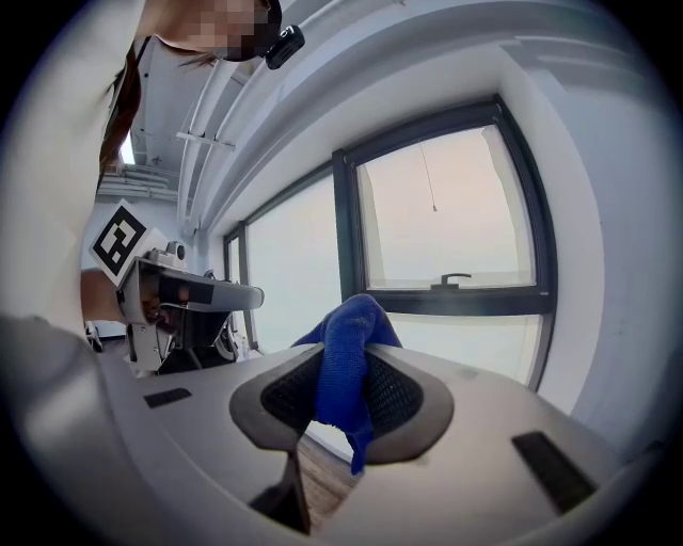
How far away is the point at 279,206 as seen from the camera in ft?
4.610

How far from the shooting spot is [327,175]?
101.8 cm

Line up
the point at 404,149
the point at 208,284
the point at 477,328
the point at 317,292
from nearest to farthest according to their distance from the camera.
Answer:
the point at 208,284 → the point at 477,328 → the point at 404,149 → the point at 317,292

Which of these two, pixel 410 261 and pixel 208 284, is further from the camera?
pixel 410 261

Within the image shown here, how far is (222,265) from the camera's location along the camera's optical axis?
91.18 inches

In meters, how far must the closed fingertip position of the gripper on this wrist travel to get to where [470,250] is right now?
0.735

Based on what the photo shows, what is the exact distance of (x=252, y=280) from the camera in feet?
5.934

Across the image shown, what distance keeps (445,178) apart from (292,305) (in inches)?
52.80

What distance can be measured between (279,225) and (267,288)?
2.156ft

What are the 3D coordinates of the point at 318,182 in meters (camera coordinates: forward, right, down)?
(1.086, -0.191, -0.621)

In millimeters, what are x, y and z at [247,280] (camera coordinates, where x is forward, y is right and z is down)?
(1853, -1234, 162)

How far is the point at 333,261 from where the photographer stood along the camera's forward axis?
1013mm

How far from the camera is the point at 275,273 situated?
1453mm

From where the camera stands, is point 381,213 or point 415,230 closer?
point 415,230

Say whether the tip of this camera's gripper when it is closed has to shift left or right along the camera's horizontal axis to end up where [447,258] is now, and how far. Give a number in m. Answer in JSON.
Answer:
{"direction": "right", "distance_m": 0.462}

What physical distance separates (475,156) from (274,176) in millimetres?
1242

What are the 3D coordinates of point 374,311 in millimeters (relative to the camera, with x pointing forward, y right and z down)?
(106, 20, 30)

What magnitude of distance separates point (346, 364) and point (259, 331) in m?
2.098

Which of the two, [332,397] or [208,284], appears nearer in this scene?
[332,397]

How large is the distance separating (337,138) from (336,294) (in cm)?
92.7

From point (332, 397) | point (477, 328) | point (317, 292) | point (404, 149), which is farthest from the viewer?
point (317, 292)

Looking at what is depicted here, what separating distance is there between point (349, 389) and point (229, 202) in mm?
1864

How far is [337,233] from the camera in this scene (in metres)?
0.872

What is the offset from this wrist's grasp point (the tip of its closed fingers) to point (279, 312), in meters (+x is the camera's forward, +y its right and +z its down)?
(1.335, -0.618, 0.373)

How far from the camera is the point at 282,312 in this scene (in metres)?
1.408

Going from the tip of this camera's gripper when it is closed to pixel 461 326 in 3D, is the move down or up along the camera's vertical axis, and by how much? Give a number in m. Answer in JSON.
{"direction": "down", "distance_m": 0.205}

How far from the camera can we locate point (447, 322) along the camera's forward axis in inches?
25.01
